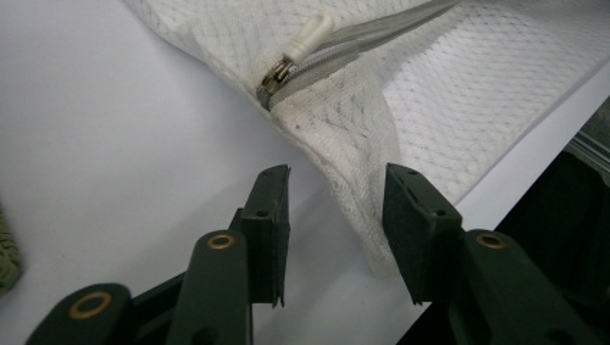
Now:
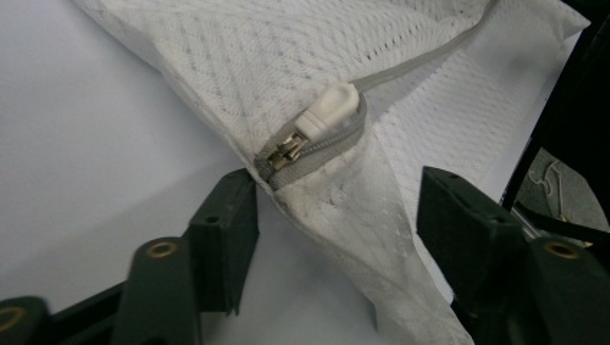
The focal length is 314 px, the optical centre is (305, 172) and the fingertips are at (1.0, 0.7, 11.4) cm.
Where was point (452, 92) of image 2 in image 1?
[488, 48]
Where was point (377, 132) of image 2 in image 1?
[390, 93]
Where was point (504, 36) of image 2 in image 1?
out of view
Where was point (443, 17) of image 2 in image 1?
out of view
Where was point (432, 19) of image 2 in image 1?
out of view
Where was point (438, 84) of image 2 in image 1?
[468, 37]
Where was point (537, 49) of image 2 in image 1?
out of view
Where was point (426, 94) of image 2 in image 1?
[452, 49]
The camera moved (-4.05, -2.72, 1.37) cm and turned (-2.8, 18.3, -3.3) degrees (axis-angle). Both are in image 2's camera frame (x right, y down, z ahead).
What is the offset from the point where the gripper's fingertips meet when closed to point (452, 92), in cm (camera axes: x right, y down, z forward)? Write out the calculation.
Match in image 1: (488, 48)
Lens distortion: small
Corrected for the turn = (488, 48) rotated by (2.8, -18.3, 3.3) degrees = (380, 53)
Shift in x = 380 - 452 = -72 px
Pixels from centre = 380 - 305 = 75 px
Depth = (focal length · move right - pixels from centre · move ahead) / shift = (314 · (-4.05) - 75 · 1.37) / (-72) = (-1271.7 - 102.75) / (-72) = -1374.45 / (-72) = 19.1 cm
Right of the camera = (x - centre x) · depth / focal length = (452 - 305) · 19.1 / 314 = 8.9 cm
Down from the camera = (y - centre y) · depth / focal length = (92 - 172) · 19.1 / 314 = -4.9 cm
From the fingertips = (right, down, depth) - fingertips = (8.9, -4.9, 19.1) - (1.0, 0.7, 11.4) = (7.9, -5.6, 7.7) cm
Would the fingertips close on that exact spot? no
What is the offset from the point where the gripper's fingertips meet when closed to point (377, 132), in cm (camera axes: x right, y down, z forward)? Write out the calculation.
Match in image 1: (390, 93)
Lens distortion: small
Corrected for the turn = (390, 93) rotated by (2.8, -18.3, 3.3) degrees = (293, 82)
Shift in x = 293 - 377 = -84 px
Pixels from centre = 293 - 305 = -12 px
Depth = (focal length · move right - pixels from centre · move ahead) / shift = (314 · (-4.05) - (-12) · 1.37) / (-84) = (-1271.7 - (-16.44)) / (-84) = -1255.26 / (-84) = 14.9 cm
Right of the camera = (x - centre x) · depth / focal length = (377 - 305) · 14.9 / 314 = 3.4 cm
Down from the camera = (y - centre y) · depth / focal length = (132 - 172) · 14.9 / 314 = -1.9 cm
From the fingertips = (right, down, depth) - fingertips = (3.4, -1.9, 14.9) - (1.0, 0.7, 11.4) = (2.4, -2.6, 3.5) cm
Would the fingertips close on that exact spot? no
